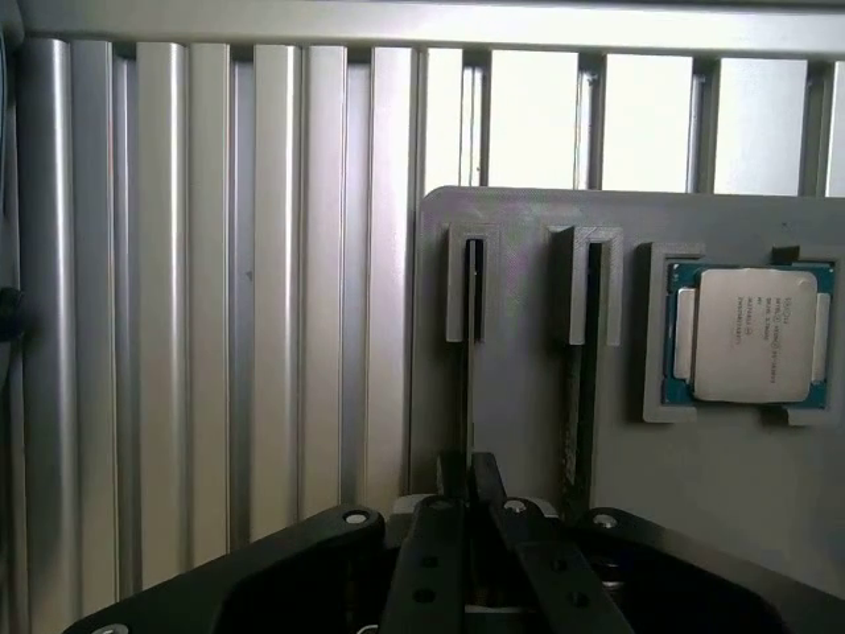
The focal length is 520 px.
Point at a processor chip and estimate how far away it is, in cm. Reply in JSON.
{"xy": [747, 330], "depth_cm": 16.1}
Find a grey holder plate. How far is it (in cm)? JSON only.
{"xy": [528, 424], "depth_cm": 17.7}
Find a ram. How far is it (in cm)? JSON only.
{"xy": [472, 330], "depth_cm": 15.4}
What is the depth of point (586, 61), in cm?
18.1
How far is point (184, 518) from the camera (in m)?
0.187
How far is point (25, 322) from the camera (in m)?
0.179
